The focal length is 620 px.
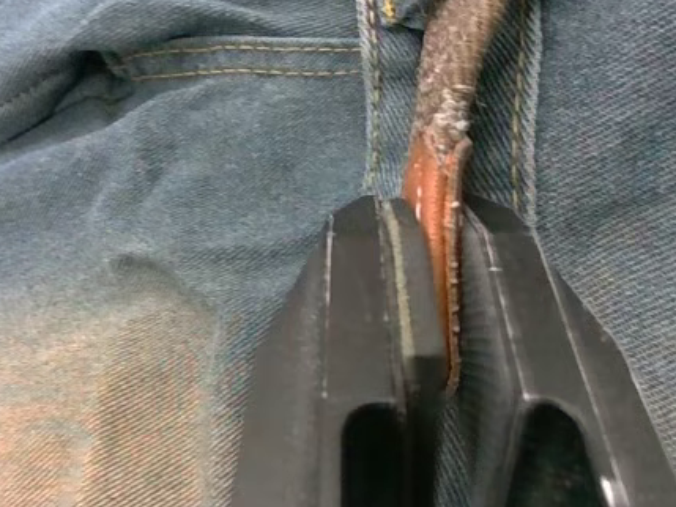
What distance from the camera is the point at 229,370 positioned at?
0.111 metres

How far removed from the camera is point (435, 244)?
0.078 metres

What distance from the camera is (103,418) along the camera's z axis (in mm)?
115

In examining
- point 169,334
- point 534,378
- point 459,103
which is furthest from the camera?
point 169,334

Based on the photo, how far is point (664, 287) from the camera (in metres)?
0.086

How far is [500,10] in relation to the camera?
3.39 inches

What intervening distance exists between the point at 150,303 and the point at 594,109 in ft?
0.284

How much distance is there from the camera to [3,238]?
14.2 centimetres

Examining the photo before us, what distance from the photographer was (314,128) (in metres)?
0.119

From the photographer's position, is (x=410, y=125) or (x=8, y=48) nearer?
(x=410, y=125)

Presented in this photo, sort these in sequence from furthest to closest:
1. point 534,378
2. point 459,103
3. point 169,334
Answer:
point 169,334 → point 459,103 → point 534,378

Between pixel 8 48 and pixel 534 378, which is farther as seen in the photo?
pixel 8 48

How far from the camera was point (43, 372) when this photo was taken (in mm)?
126

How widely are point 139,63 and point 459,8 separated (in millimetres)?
76

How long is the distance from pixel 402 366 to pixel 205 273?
0.062 m

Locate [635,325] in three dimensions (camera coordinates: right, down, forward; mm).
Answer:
(43, 10, 86)

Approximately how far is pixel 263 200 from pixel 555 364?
0.068 m

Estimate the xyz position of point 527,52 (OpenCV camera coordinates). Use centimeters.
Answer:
(2.9, -3.1, 9.1)

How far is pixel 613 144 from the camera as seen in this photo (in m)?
0.089

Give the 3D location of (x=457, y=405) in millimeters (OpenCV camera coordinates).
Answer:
(15, 18, 76)

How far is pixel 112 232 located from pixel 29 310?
27mm

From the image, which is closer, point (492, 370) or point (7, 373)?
point (492, 370)

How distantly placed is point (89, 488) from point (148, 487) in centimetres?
1.1
